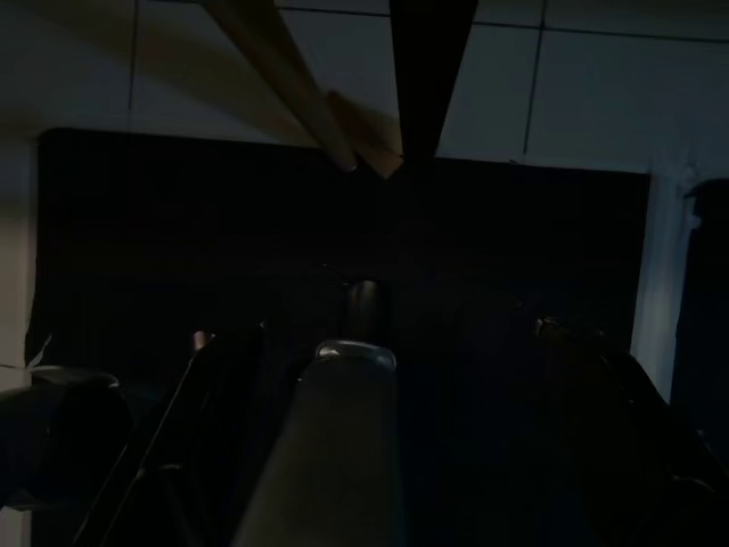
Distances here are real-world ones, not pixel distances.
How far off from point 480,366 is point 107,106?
67.6cm

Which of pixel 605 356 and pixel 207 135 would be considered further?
pixel 207 135

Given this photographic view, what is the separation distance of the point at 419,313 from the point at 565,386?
0.561m

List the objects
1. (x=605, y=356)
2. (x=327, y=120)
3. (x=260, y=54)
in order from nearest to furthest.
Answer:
(x=605, y=356)
(x=260, y=54)
(x=327, y=120)

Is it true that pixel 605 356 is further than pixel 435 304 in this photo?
No

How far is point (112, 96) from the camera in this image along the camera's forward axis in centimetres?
69.5

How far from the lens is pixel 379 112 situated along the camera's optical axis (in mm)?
650

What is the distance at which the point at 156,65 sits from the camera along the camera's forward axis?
688 mm

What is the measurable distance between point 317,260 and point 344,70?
0.274m

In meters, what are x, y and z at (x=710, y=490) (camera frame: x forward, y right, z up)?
(0.063, 0.047, -0.030)

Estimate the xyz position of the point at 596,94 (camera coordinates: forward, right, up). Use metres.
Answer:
(0.630, 0.319, 0.241)

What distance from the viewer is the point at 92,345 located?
0.692 meters

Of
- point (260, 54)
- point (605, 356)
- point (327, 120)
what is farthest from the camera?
point (327, 120)

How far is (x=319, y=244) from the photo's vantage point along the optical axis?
0.661m

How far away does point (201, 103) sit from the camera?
0.679 m

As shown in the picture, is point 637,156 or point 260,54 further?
point 637,156

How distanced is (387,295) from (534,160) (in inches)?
11.01

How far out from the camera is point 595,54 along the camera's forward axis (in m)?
0.627

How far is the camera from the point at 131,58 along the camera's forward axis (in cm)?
69.2

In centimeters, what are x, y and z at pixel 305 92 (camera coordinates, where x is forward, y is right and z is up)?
(45.9, -6.0, 17.6)

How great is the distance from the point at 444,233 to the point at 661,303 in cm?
31.3

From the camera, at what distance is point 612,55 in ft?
2.048

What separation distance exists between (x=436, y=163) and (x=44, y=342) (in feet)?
2.126
